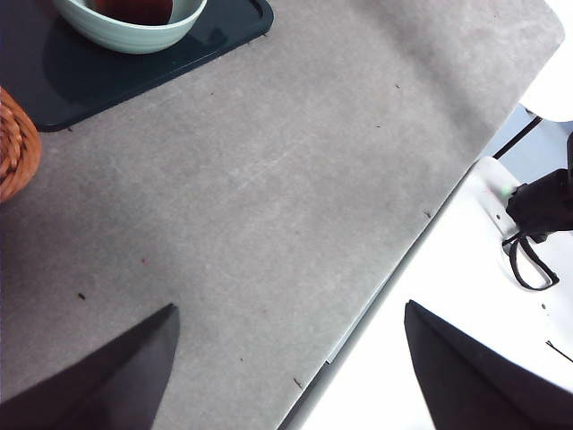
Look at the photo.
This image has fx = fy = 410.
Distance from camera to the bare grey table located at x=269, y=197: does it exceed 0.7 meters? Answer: No
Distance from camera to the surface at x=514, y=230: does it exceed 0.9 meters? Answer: No
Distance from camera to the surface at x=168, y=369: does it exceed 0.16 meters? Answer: No
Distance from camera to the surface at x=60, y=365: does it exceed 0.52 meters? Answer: No
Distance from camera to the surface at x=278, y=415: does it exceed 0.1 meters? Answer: Yes
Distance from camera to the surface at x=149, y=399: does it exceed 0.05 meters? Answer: Yes
